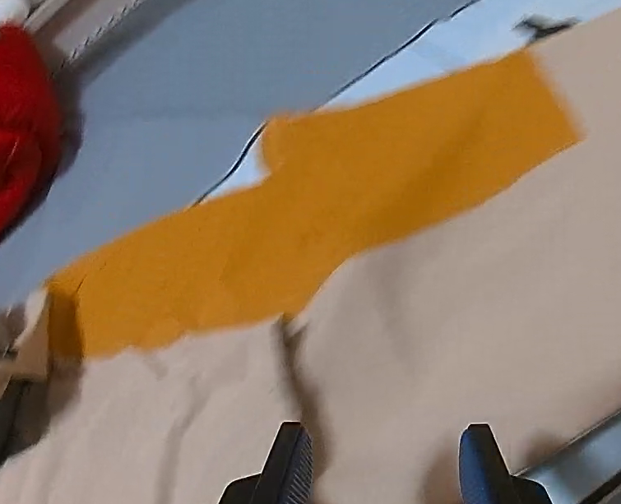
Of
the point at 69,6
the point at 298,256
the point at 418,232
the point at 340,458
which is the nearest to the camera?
the point at 340,458

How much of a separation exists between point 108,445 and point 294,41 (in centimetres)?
37.9

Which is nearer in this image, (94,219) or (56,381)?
(56,381)

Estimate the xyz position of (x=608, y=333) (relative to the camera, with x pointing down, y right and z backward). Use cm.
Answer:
(3.0, 11.4, -17.0)

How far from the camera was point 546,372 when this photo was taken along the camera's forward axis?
6.77 inches

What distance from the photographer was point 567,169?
224 mm

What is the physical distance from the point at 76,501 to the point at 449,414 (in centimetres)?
25.0

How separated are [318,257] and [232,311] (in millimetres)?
65

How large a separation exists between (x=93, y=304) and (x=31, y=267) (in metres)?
0.194

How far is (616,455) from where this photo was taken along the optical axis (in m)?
0.157

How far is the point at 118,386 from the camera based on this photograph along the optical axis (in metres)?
0.311

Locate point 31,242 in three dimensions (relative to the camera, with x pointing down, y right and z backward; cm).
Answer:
(-1.8, -32.9, -53.4)

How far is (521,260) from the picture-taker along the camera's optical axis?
20.7 cm

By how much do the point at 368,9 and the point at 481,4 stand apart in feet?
0.373

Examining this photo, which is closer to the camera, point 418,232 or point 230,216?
point 418,232

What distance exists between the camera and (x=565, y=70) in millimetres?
264

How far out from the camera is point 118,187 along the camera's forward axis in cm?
47.6

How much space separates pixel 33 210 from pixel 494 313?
590mm

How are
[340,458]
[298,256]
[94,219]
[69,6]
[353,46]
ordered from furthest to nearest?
[69,6], [94,219], [353,46], [298,256], [340,458]

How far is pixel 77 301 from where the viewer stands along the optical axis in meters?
0.381

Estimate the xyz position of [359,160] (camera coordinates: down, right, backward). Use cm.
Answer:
(-4.7, 2.4, -26.1)

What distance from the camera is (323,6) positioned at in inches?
18.86

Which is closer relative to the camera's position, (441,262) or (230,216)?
(441,262)
